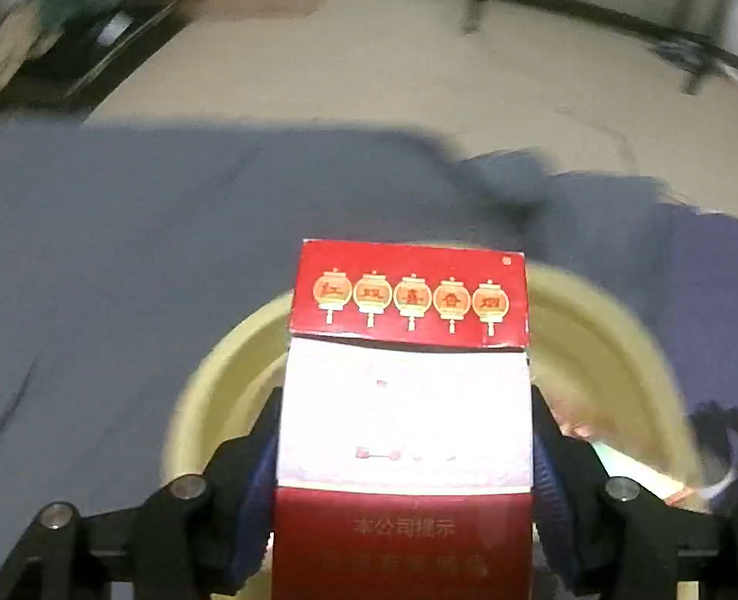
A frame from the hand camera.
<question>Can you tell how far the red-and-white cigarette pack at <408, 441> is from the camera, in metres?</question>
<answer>0.095</answer>
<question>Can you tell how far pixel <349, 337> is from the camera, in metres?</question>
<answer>0.102</answer>
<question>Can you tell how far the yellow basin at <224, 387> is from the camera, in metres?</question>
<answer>0.239</answer>
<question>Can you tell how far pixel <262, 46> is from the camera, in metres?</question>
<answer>1.273</answer>
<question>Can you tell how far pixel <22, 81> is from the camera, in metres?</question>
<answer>1.073</answer>
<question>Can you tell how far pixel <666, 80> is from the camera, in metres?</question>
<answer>1.217</answer>
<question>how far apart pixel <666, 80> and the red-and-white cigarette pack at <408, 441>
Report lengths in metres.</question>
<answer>1.679</answer>
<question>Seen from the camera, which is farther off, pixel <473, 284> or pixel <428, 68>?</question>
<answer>pixel <428, 68></answer>
